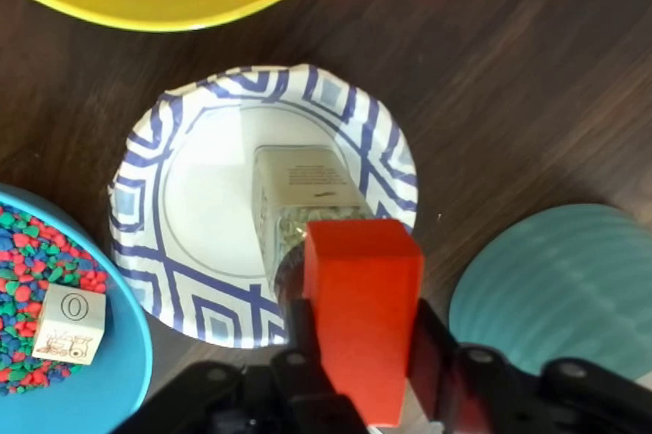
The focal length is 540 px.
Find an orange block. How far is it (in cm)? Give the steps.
Pixel: (364, 260)
Opposite edges: (315, 320), (413, 323)
Apparent size = √((413 − 315)² + (323 − 320)²) = 98 px
Real size ≈ 2.8 cm
Distance = focal length × real size / apparent size = 540 × 2.8 / 98 = 15.4 cm
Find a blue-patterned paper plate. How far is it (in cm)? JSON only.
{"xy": [187, 256], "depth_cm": 30.4}
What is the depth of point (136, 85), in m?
0.26
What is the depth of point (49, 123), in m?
0.26
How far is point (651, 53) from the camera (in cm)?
27.5
